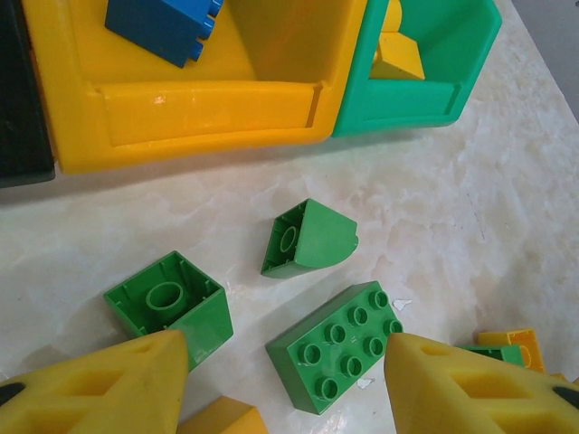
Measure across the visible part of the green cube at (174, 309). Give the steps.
True span ≈ 4.1 cm
Opposite edges: (141, 271), (212, 352)
Span in the image = √((212 - 141)² + (352 - 271)²) = 108 px
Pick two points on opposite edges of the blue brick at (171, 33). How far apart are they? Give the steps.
True span ≈ 4.4 cm
Opposite edges: (116, 33), (210, 33)
Span in the image = 210 - 116 = 94 px
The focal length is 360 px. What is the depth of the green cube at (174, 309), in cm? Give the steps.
Depth = focal length × true span / span in the image = 360 × 4.1 / 108 = 13.7 cm
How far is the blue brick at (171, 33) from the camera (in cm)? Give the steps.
Depth = focal length × true span / span in the image = 360 × 4.4 / 94 = 16.9 cm
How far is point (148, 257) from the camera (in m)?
0.149
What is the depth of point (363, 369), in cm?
16.1
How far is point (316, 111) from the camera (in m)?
0.162
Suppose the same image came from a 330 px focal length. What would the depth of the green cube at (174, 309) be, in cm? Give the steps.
Depth = focal length × true span / span in the image = 330 × 4.1 / 108 = 12.5 cm
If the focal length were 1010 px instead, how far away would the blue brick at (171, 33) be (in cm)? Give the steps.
Depth = focal length × true span / span in the image = 1010 × 4.4 / 94 = 47.3 cm
